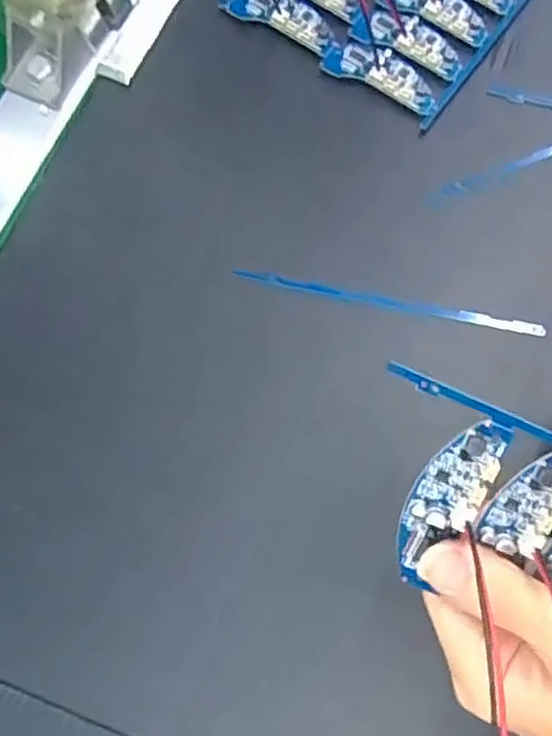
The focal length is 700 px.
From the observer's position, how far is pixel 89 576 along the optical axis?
356mm

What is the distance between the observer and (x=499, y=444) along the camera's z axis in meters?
0.22

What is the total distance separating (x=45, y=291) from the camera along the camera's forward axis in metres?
0.40

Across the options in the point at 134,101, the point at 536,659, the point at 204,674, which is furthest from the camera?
the point at 134,101

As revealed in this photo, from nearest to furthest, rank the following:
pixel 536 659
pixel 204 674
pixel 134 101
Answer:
pixel 536 659 → pixel 204 674 → pixel 134 101

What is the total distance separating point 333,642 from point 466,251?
213mm

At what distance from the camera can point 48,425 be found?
1.262ft

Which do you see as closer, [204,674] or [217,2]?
[204,674]

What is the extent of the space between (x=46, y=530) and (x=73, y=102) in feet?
0.75

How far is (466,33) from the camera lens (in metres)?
0.38

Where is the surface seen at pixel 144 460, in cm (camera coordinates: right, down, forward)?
(-6.4, 4.8, 38.3)

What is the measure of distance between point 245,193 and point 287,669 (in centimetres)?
24.7

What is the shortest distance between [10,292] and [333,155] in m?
0.18

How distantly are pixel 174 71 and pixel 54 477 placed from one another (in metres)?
0.23

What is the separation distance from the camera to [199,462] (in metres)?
0.39

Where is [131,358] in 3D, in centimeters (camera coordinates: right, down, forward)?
(-7.3, -0.5, 39.8)

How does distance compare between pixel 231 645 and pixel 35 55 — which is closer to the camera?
pixel 231 645

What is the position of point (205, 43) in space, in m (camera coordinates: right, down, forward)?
(-0.035, -0.180, 0.405)

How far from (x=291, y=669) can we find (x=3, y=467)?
0.17m

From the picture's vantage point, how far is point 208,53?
1.322ft

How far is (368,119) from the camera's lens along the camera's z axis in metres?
0.38

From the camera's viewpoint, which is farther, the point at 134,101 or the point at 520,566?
the point at 134,101

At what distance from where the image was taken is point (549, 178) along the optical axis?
1.149 feet
